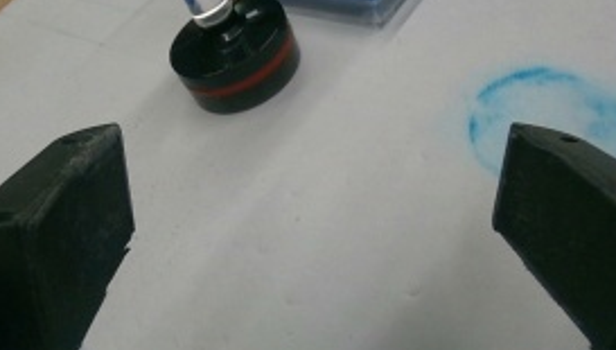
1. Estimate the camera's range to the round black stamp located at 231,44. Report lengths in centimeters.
around 19.3 cm
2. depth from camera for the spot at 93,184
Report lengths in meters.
around 0.087 m
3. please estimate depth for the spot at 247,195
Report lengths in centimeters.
around 17.6 cm
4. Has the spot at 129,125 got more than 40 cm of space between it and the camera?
no
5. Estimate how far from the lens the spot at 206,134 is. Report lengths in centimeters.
around 20.4 cm
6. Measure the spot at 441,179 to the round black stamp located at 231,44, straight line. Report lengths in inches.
around 3.8 in
